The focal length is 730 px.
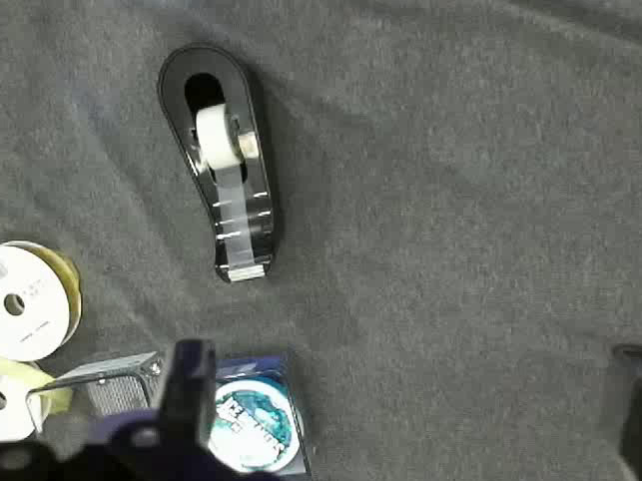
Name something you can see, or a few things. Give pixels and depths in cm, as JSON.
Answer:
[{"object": "black tape dispenser", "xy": [229, 169], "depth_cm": 51.5}, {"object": "teal tin", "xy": [255, 428], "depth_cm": 54.5}]

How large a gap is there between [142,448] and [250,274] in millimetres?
434

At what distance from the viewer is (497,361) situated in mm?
554

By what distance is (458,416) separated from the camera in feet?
1.86

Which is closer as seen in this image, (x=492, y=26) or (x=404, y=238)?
(x=492, y=26)

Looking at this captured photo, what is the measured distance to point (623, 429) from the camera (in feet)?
0.51

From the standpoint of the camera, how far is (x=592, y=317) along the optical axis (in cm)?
53.6

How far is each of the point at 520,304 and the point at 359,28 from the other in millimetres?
229

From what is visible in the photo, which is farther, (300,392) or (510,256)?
(300,392)

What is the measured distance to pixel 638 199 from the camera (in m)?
0.52

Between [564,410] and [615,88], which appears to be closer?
[615,88]

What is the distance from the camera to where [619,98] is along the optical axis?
504 millimetres

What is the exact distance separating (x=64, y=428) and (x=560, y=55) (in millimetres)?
496

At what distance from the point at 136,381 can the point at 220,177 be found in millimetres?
194

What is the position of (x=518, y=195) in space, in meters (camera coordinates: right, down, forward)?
(0.138, -0.031, 0.527)

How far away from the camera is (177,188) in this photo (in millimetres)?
568

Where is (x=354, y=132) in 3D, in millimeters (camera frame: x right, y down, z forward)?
(24, -77, 537)

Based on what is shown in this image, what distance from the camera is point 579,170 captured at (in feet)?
1.70
